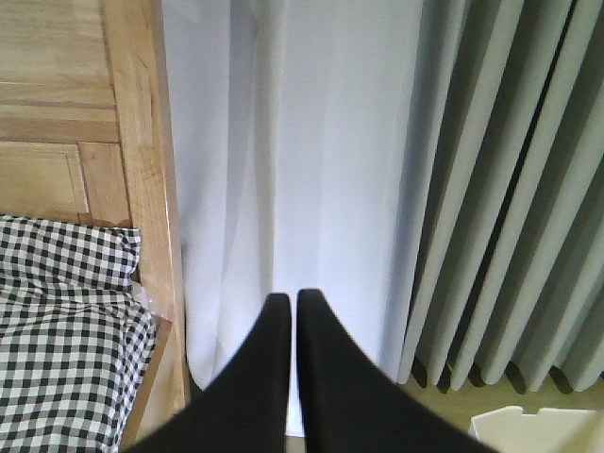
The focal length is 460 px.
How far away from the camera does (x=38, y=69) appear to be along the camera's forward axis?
65.8cm

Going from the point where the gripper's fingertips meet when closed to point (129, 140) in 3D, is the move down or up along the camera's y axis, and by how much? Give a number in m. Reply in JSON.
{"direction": "up", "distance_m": 0.131}

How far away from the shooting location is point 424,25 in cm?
80.2

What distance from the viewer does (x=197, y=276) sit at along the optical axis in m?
0.902

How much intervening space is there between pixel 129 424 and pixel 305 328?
0.662 m

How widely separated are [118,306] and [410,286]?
62.3 centimetres

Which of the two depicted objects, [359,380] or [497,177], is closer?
[359,380]

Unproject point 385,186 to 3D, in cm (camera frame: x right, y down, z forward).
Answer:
(16.4, -4.0, 83.9)

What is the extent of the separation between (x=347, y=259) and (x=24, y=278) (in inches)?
21.20

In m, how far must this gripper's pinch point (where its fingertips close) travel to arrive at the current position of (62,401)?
0.552

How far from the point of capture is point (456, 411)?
1.212 m

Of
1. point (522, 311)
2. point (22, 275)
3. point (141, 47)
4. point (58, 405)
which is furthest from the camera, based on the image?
point (522, 311)

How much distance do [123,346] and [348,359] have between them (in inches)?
24.91

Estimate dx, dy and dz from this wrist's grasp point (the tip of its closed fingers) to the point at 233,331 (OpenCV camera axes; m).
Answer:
(-0.116, 0.210, 0.811)

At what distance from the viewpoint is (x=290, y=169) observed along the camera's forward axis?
0.793m

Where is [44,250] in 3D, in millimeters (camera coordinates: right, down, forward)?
(-379, 63, 731)

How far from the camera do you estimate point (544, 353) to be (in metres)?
1.195

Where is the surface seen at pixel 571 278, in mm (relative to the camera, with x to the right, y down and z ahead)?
(631, 157, 1088)

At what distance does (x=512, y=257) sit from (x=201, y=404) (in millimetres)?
1151

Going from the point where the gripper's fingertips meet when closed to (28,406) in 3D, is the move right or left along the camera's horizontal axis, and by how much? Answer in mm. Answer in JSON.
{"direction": "left", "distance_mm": 306}

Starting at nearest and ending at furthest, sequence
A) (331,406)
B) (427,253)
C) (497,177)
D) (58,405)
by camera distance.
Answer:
1. (331,406)
2. (58,405)
3. (497,177)
4. (427,253)

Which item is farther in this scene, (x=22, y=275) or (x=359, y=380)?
(x=22, y=275)

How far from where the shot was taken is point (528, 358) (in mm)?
1243

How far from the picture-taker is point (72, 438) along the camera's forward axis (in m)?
0.534

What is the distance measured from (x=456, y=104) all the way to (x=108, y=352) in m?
0.729

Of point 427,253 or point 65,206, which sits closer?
point 65,206

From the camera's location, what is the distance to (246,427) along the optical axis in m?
0.065
